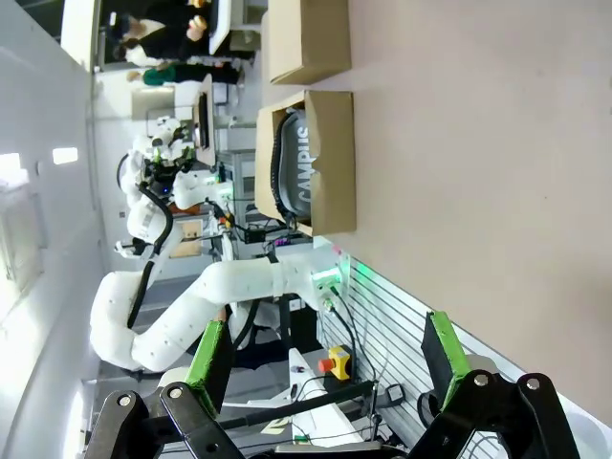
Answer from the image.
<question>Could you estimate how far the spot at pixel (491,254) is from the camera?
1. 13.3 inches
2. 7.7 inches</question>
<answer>1. 13.3 inches</answer>
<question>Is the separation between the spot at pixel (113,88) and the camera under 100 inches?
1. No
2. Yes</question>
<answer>1. No</answer>
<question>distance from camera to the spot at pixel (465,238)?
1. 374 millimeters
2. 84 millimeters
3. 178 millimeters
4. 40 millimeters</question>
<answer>1. 374 millimeters</answer>
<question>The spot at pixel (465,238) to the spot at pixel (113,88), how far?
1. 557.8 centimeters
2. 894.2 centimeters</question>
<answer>1. 557.8 centimeters</answer>
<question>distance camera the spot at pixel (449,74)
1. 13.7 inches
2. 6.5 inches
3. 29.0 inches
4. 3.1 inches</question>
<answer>1. 13.7 inches</answer>
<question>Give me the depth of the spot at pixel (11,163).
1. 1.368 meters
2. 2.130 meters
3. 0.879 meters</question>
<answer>2. 2.130 meters</answer>
